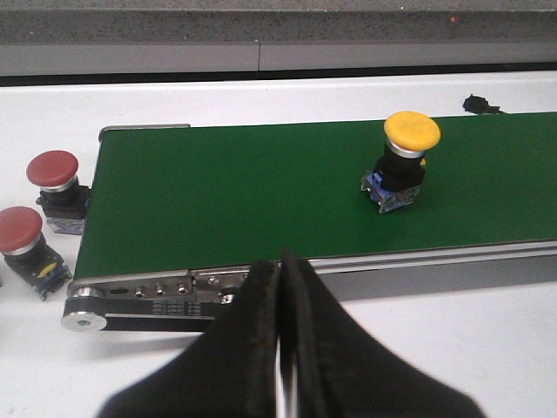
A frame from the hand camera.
- What depth does the camera see the spot at (164, 327) at?
[A] 45.1 centimeters [B] 99.4 centimeters [C] 67.0 centimeters [D] 30.4 centimeters
- [D] 30.4 centimeters
- How far does the spot at (144, 153) lie from the point of view of this shot?
[A] 36.8 centimeters [B] 64.6 centimeters [C] 199.2 centimeters [D] 113.4 centimeters
- [A] 36.8 centimeters
- What distance separates the spot at (539, 128) from the camera?
[A] 42.0 centimeters [B] 87.8 centimeters [C] 383.4 centimeters [D] 183.5 centimeters
- [A] 42.0 centimeters
- in the picture how much farther away the spot at (497, 171) is than the spot at (253, 227)
[A] 5.4 centimeters [B] 3.4 centimeters
- [A] 5.4 centimeters
- How much is the distance from the spot at (144, 153) to the spot at (253, 227)?
[A] 22.3 centimeters [B] 12.1 centimeters [C] 41.2 centimeters
- [B] 12.1 centimeters
- Straight-line distance, the spot at (497, 171) to the spot at (539, 128)?
[A] 8.7 centimeters [B] 15.0 centimeters
- [A] 8.7 centimeters
